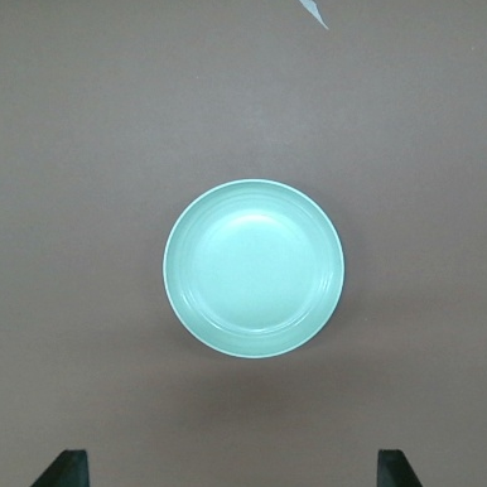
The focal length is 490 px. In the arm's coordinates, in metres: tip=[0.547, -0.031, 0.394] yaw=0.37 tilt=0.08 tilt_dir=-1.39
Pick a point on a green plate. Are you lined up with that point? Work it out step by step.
Green plate: pixel (254, 269)
Going straight down, the gripper lands at: (261, 274)
Gap right in the picture ≈ -0.008 m
Gap up in the picture ≈ 0.005 m
Picture right, in the arm's axes = (cos(yaw), sin(yaw)) = (cos(0.37), sin(0.37)) = (0.932, 0.362)
Picture up, in the arm's axes = (-sin(yaw), cos(yaw)) = (-0.362, 0.932)
Move = gap right × picture right + gap up × picture up = -0.008 × (0.932, 0.362) + 0.005 × (-0.362, 0.932) = (-0.009, 0.002) m
Target = tip + move = (0.547, -0.031) + (-0.009, 0.002) = (0.538, -0.029) m
Length of the move = √((-0.009)² + 0.002²) = 0.009 m
Lined up (within 0.02 m)? 0.009 < 0.02, so yes
